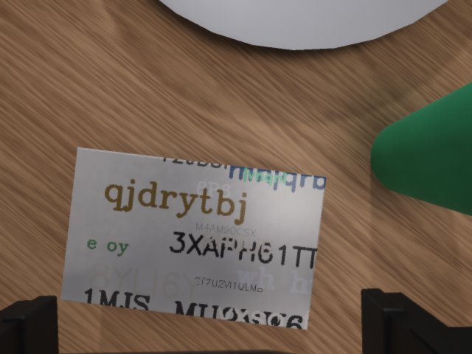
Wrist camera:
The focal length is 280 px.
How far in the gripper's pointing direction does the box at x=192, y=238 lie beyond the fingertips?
3.6 centimetres along the approach axis.
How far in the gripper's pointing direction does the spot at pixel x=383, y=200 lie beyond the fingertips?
8.2 centimetres along the approach axis.
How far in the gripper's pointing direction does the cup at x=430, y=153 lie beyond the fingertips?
1.7 centimetres along the approach axis.
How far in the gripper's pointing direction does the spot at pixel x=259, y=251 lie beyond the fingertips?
3.6 centimetres along the approach axis.
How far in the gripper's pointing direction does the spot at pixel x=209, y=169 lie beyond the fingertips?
3.6 centimetres along the approach axis.
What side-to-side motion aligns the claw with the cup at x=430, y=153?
8.7 centimetres right, approximately.
